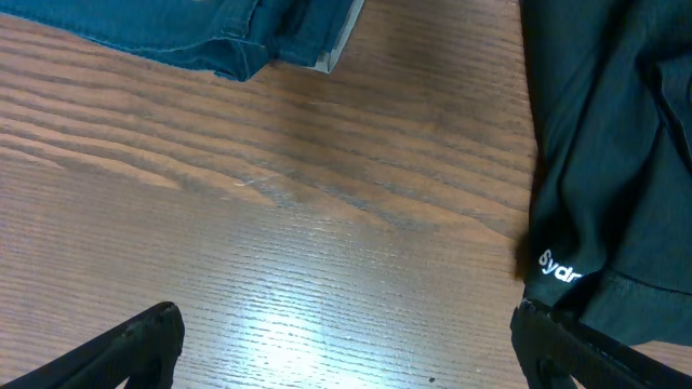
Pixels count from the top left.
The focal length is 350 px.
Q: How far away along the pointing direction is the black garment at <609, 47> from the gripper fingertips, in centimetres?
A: 15.4
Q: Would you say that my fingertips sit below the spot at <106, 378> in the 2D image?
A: no
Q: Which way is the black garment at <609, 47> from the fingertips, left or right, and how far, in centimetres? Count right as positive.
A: 15.6
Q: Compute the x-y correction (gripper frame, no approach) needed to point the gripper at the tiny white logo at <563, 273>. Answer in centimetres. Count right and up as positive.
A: [12.0, -5.2]
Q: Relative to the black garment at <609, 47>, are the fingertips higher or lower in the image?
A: lower
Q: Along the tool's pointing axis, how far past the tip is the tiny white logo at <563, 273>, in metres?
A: 0.084
